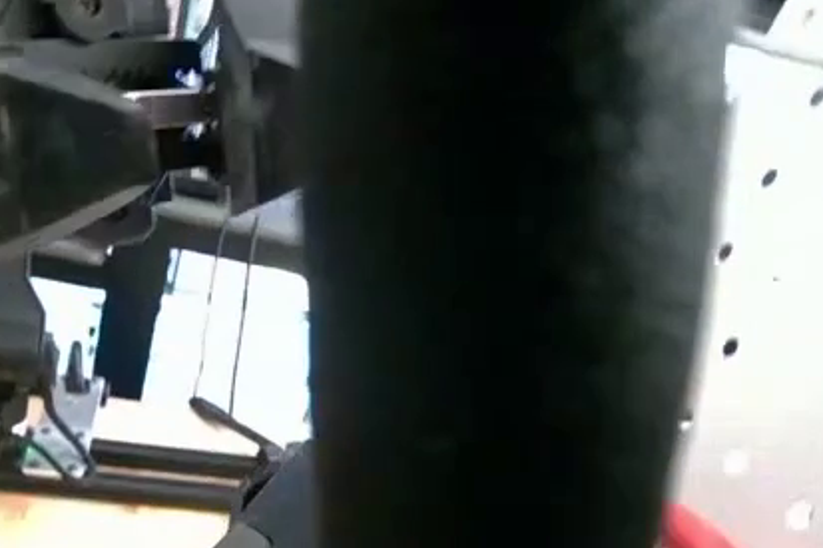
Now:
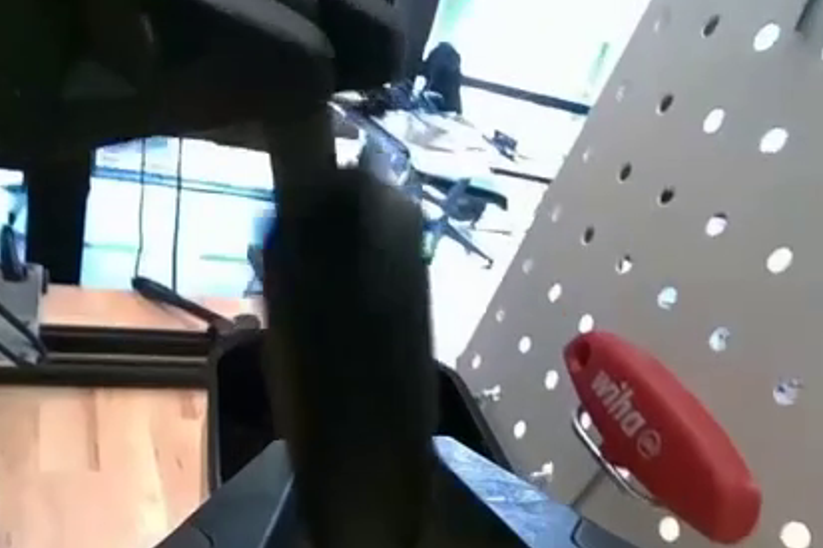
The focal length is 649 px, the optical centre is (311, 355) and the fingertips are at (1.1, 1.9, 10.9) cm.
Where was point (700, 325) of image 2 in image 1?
[775, 496]
